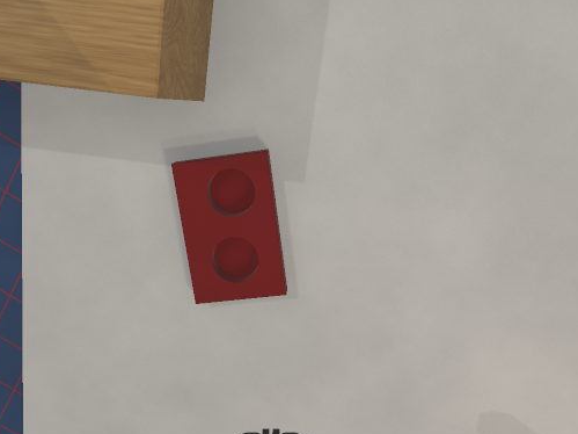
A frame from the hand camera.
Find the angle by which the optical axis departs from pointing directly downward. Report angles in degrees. 12
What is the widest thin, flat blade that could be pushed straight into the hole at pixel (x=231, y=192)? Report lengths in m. 0.021
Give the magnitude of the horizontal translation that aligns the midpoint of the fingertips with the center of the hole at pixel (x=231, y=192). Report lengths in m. 0.039
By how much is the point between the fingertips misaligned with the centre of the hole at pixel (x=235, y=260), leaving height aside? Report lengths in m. 0.025
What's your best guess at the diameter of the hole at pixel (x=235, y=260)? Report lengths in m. 0.021
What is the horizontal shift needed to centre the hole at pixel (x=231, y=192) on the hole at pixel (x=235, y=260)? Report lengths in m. 0.031
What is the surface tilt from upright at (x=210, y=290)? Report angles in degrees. 90
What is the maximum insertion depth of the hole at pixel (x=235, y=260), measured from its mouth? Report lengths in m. 0.007
